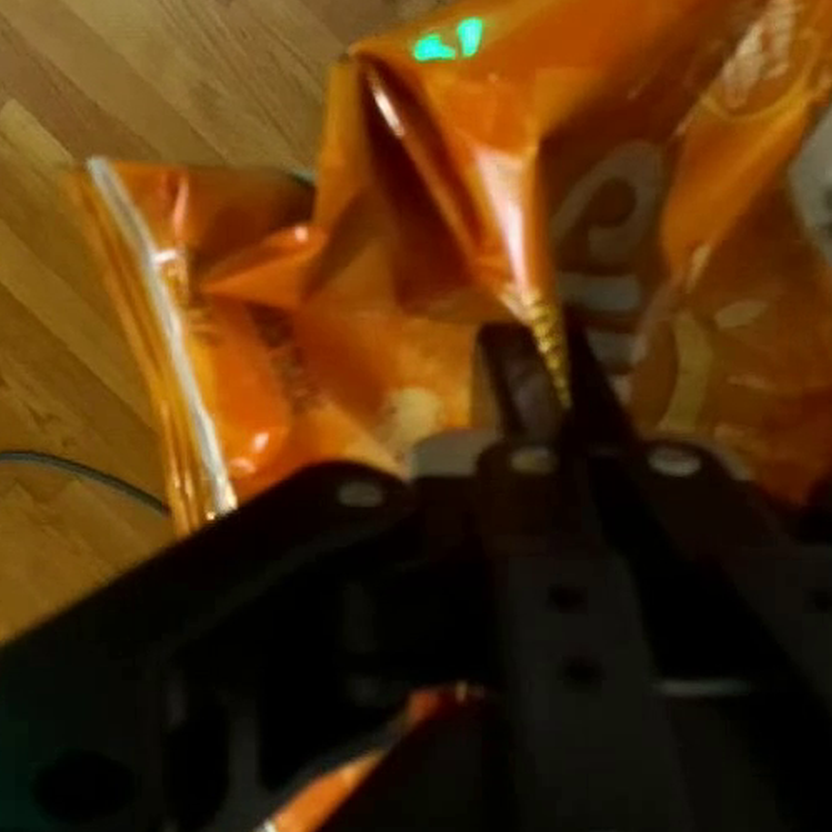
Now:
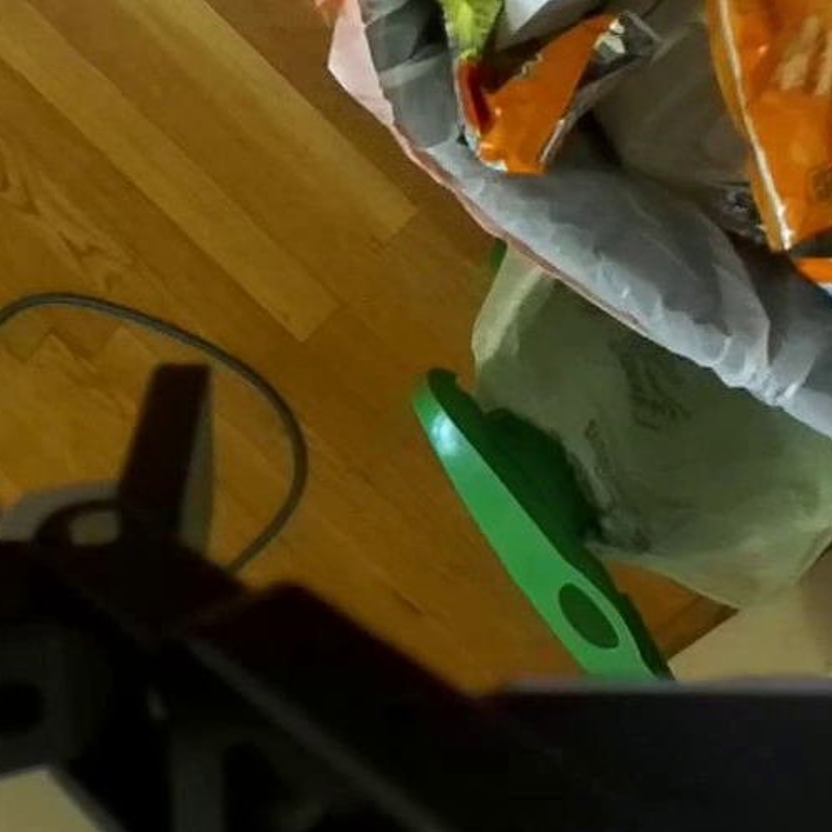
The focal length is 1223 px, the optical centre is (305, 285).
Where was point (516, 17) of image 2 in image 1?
hidden
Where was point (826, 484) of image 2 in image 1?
hidden
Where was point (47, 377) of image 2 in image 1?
[11, 517]
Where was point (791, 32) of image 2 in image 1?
hidden
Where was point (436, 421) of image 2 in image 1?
hidden
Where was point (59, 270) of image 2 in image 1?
[23, 432]
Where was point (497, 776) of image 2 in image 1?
on the gripper
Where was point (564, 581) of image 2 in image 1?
hidden
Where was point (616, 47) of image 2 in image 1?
hidden
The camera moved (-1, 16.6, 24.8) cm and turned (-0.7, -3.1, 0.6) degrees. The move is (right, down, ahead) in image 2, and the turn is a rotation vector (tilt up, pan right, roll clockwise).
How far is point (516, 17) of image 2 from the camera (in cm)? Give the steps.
In image 1: hidden, so can't triangulate
Depth by eye: about 46.2 cm
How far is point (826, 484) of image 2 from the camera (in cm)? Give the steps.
In image 1: hidden, so can't triangulate
Depth by eye: about 77.1 cm
